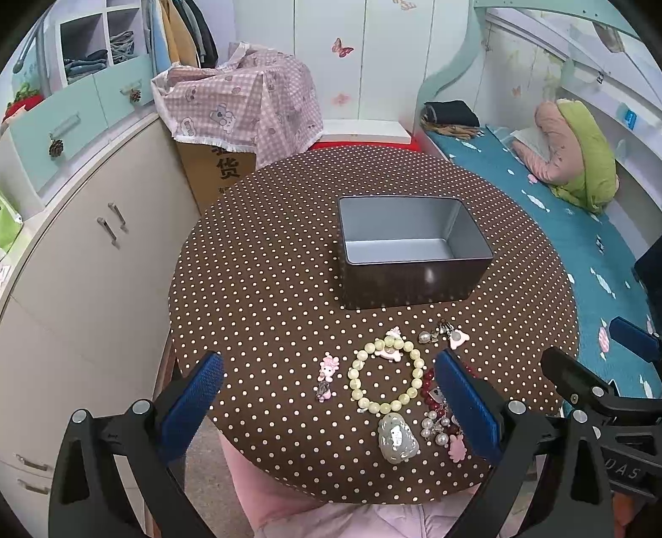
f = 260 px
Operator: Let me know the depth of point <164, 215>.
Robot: 89.1 centimeters
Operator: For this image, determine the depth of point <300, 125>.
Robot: 119.3 centimeters
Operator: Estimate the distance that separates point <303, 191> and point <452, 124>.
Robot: 135.9 centimeters
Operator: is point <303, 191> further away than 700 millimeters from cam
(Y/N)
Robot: N
